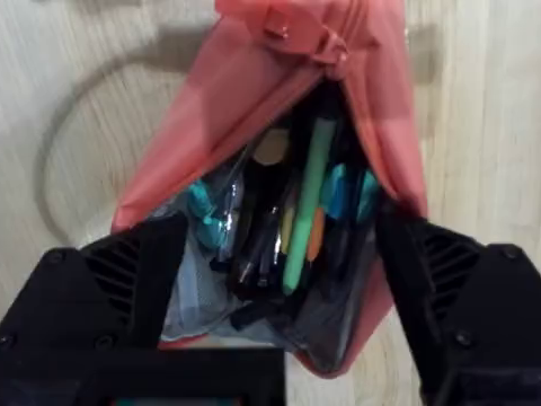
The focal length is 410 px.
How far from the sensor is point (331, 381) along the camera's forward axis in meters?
0.314

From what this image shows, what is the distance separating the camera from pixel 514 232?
28.0cm

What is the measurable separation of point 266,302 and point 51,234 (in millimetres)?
139

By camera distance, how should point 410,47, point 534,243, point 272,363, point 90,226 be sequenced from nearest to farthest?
point 272,363, point 410,47, point 90,226, point 534,243

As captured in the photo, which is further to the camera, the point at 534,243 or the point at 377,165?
the point at 534,243

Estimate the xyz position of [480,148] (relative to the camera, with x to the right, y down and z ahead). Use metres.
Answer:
(0.132, -0.034, 0.256)

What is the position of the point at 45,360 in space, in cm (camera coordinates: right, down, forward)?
(-5.6, 3.9, 10.5)

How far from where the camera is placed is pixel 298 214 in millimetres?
222

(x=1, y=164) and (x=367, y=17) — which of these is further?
(x=1, y=164)

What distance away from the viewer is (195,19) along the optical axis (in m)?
0.218

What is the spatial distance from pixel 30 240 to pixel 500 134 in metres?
0.298

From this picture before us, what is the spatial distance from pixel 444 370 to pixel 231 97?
14.2 cm

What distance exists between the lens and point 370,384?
0.318m

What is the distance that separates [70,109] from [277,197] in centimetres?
12.5

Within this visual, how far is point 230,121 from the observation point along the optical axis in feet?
0.635

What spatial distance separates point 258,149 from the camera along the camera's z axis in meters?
0.223

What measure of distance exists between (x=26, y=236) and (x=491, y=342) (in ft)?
0.836

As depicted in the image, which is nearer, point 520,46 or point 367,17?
point 367,17

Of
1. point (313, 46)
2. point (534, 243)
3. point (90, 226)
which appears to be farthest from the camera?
point (534, 243)

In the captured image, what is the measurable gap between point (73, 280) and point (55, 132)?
134 millimetres

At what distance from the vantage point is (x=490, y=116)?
0.817 feet

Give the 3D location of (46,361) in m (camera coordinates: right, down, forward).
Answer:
(-0.056, 0.040, 0.104)

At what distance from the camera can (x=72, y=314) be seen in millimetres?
120
